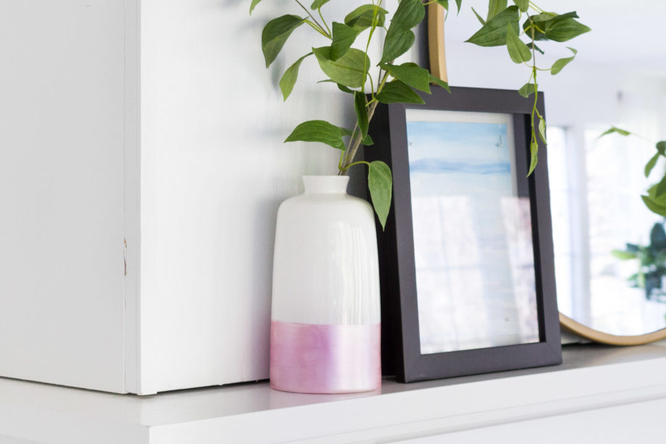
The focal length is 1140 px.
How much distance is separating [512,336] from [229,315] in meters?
0.31

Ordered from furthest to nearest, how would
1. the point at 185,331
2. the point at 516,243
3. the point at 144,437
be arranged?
1. the point at 516,243
2. the point at 185,331
3. the point at 144,437

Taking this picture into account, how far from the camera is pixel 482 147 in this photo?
1187 mm

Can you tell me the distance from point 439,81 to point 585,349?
17.7 inches

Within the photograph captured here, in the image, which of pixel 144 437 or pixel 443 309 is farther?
pixel 443 309

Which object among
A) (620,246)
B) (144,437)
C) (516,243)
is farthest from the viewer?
(620,246)

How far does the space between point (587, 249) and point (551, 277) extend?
0.18 meters

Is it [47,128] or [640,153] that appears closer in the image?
[47,128]

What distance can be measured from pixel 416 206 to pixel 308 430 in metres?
0.27

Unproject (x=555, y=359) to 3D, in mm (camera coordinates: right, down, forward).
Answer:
(235, 145, 1217)

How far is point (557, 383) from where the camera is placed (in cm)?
116

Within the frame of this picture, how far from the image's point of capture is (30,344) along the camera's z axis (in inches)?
41.9

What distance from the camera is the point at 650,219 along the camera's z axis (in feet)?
4.86

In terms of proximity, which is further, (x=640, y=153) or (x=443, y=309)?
(x=640, y=153)

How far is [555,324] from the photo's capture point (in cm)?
123

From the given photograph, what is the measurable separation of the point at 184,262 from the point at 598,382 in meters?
0.47

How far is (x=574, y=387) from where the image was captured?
3.87 ft

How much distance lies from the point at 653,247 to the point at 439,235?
1.52 feet

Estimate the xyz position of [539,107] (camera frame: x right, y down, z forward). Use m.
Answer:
(0.23, -0.13, 1.28)

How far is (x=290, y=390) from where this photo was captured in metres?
1.02

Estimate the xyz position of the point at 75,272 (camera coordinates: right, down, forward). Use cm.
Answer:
(-23, 4, 103)

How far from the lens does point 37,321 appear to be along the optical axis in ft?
3.47

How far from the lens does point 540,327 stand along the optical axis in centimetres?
122
